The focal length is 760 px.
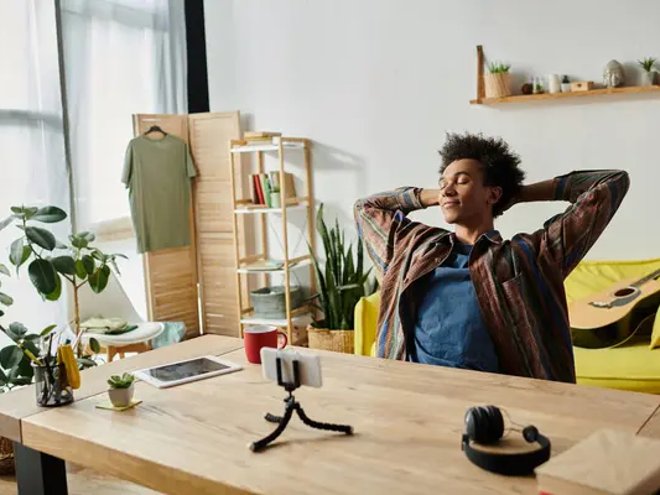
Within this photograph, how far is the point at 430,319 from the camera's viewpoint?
6.70 ft

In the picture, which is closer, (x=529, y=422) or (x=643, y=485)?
(x=643, y=485)

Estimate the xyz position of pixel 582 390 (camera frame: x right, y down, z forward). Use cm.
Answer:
(50, 28, 149)

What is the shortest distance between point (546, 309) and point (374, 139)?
8.90ft

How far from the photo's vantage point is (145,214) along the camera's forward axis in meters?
4.82

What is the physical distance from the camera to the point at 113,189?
479 cm

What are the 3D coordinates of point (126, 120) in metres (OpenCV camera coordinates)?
(-1.31, -0.82, 4.88)

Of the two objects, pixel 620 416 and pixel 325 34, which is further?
pixel 325 34

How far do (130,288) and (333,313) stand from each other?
1.46m

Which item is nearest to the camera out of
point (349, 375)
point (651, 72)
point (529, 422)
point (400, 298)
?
point (529, 422)

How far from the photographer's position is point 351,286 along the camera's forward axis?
4.31 meters

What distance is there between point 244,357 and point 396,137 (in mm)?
2821

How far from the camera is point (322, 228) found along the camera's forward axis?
4481mm

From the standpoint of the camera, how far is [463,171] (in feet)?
7.12

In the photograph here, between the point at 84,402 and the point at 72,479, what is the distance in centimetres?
158

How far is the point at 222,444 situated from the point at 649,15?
3.27m

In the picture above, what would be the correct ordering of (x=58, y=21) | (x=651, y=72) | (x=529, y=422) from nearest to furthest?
(x=529, y=422) < (x=651, y=72) < (x=58, y=21)

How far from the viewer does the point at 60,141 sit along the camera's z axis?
439 cm

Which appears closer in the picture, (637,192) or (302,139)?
(637,192)

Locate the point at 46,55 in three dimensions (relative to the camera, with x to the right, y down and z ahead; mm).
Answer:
(-1604, -1089, 4287)

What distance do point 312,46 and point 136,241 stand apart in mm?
1665

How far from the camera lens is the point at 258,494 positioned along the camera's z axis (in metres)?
1.09

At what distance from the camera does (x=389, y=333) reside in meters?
2.13
